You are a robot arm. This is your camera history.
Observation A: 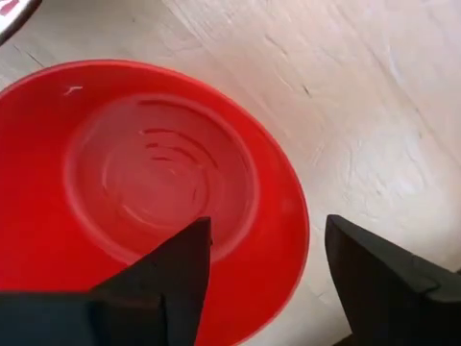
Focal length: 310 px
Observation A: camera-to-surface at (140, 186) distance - 14.8 centimetres
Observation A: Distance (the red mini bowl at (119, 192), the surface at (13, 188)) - 4.2 centimetres
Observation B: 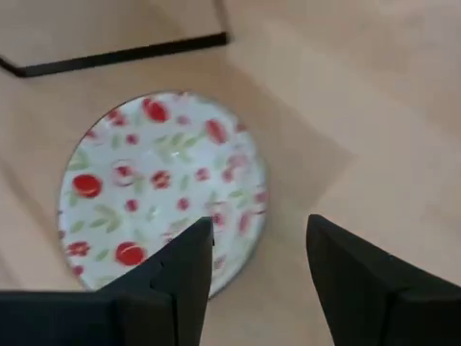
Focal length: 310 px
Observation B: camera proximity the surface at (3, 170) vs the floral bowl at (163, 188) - the floral bowl at (163, 188)
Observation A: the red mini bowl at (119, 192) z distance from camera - 14.9 centimetres
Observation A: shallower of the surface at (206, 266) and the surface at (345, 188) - the surface at (206, 266)
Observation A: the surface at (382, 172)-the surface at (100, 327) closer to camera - the surface at (100, 327)
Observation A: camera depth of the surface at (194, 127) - 13.6 centimetres
